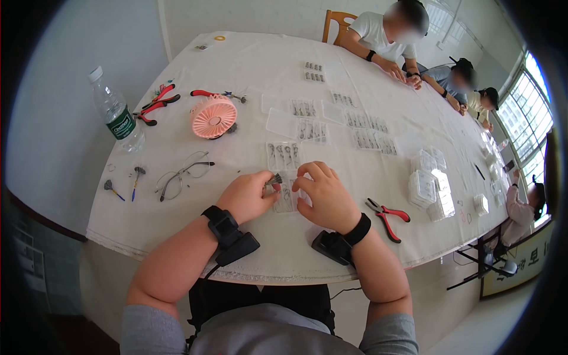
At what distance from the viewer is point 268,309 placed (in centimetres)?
35.2

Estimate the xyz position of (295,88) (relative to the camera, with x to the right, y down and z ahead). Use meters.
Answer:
(0.039, -0.248, 0.484)

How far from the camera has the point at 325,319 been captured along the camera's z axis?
380 millimetres

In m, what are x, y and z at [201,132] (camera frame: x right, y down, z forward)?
(-0.150, -0.076, 0.309)

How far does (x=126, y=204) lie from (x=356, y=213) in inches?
16.91

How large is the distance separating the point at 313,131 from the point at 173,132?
33.0 centimetres

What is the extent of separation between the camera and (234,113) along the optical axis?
12.44 inches

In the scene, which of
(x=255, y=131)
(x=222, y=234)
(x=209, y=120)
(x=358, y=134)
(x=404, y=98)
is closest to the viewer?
(x=222, y=234)

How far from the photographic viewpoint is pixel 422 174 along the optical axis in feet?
1.155

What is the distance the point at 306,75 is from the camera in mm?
528

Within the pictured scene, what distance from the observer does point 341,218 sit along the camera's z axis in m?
0.248

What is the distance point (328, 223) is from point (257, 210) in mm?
106

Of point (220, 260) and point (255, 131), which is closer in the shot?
point (220, 260)

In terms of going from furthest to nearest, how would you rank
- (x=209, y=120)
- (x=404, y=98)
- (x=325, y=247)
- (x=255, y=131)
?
(x=404, y=98)
(x=255, y=131)
(x=209, y=120)
(x=325, y=247)

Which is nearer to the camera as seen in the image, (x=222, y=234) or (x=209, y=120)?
(x=222, y=234)

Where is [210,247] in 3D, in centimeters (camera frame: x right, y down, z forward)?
(-10.2, 10.5, 22.9)

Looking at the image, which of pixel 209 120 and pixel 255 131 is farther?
pixel 255 131

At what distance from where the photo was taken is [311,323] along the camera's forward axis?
34.3 centimetres

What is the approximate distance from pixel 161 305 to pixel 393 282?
36.8cm

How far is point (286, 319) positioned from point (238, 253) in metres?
0.240

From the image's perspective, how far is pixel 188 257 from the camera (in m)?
0.201

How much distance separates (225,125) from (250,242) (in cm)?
21.8

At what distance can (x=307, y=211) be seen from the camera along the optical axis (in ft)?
0.911
